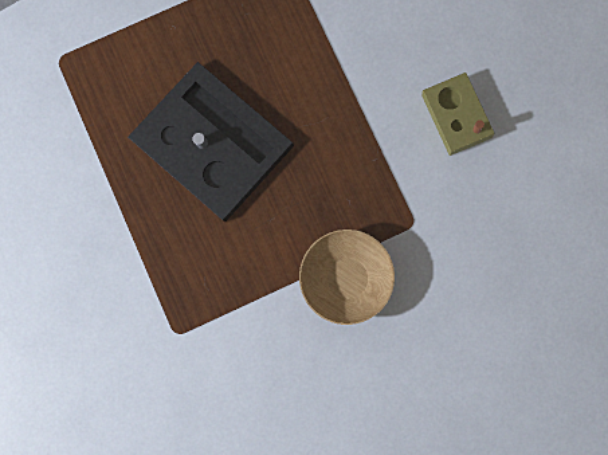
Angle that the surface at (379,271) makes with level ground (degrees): 38
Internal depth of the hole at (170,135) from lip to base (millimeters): 3
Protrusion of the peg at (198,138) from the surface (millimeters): 17
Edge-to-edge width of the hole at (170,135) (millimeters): 21
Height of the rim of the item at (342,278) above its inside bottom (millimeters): 24
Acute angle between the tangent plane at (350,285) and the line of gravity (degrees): 90
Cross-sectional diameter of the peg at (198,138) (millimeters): 12
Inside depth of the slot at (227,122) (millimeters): 10
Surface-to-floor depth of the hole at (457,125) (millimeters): 7
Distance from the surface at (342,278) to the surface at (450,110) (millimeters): 206
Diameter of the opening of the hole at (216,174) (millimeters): 28
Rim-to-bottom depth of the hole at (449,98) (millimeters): 10
